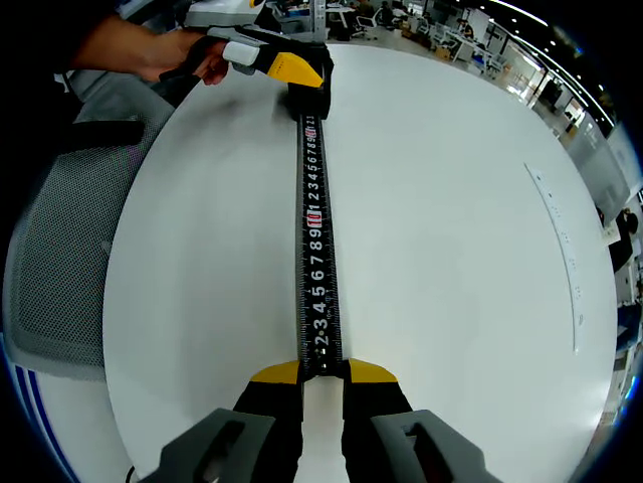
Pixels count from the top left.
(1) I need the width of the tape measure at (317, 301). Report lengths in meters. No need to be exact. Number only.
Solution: 0.02
